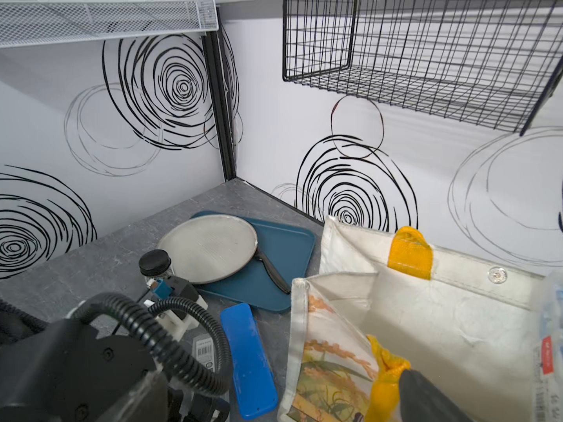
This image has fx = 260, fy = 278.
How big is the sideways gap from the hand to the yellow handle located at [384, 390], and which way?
Right: 2.5 in.

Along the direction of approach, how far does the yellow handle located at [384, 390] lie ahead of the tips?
Approximately 1.8 in.

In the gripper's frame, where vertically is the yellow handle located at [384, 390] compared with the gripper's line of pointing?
Down: 2.8 in.

